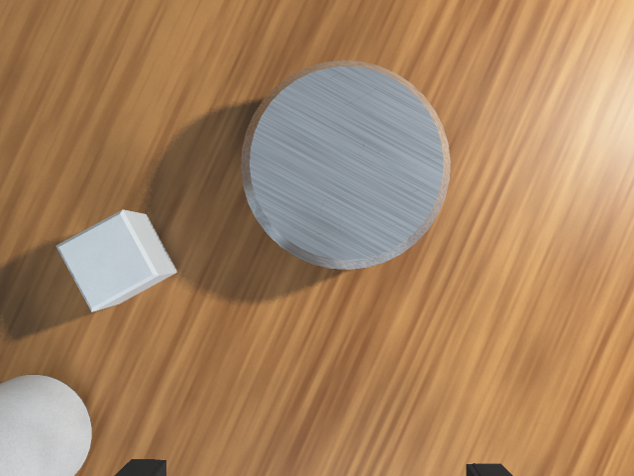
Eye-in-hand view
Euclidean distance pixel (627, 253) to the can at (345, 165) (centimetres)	14.5
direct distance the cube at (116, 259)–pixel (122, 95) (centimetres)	8.2
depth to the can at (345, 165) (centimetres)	18.7
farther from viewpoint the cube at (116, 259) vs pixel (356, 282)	pixel (356, 282)
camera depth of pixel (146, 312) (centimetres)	21.9
